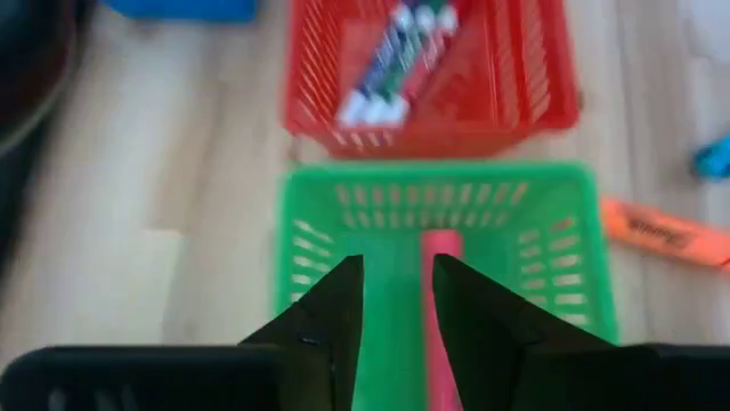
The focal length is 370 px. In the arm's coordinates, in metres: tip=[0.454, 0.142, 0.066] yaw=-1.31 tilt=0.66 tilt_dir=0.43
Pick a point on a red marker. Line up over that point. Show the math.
Red marker: pixel (441, 243)
Spot straight below the gripper: (408, 293)
Error right in the image ≈ 0.016 m
Error up in the image ≈ 0.022 m
Image right, in the arm's axes = (cos(yaw), sin(yaw)) = (cos(-1.31), sin(-1.31)) = (0.258, -0.966)
Image up, in the arm's axes = (-sin(yaw), cos(yaw)) = (0.966, 0.258)
Move = error right × image right + error up × image up = 0.016 × (0.258, -0.966) + 0.022 × (0.966, 0.258) = (0.025, -0.010) m
New position = tip + move = (0.454, 0.142) + (0.025, -0.010) = (0.479, 0.132) m
Length of the move = √(0.025² + (-0.010)²) = 0.027 m
Lined up already (within 0.02 m)? 0.027 ≥ 0.02, so no
